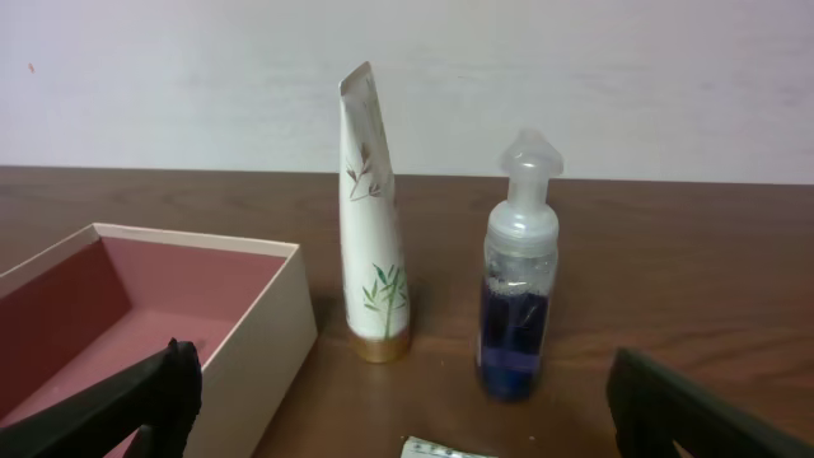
Between the white bottle at <524, 224> and the Pantene tube at <374, 277>, my fingertips are closest to the white bottle.
